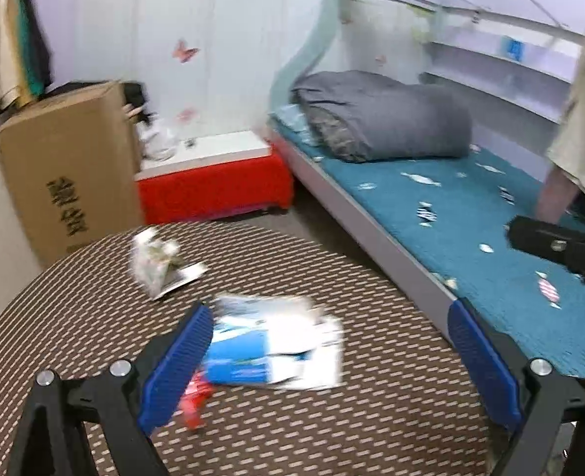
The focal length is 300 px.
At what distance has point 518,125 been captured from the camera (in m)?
1.35

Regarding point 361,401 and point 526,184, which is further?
point 526,184

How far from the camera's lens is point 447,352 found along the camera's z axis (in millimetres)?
264

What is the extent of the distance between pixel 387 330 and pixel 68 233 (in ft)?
3.58

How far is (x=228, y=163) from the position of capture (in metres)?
1.41

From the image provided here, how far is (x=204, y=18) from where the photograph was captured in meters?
1.21

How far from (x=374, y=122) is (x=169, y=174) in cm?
96.3

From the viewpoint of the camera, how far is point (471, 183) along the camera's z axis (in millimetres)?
1212

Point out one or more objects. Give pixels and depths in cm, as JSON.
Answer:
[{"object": "blue-and-white wrapper", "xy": [272, 351], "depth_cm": 24.4}, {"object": "dotted table", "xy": [307, 443], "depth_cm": 20.4}]

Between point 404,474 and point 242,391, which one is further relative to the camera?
point 242,391

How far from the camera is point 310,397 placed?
238 mm

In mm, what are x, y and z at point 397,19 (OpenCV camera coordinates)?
(659, -1442, 1538)

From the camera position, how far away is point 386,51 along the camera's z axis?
1668 mm

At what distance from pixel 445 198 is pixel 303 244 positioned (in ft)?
3.01

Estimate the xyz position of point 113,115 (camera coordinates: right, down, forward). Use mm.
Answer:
(-605, -385, 819)

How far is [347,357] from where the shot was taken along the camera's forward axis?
0.27 meters

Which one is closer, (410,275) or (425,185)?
(410,275)

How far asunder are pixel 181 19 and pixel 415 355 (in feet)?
5.43
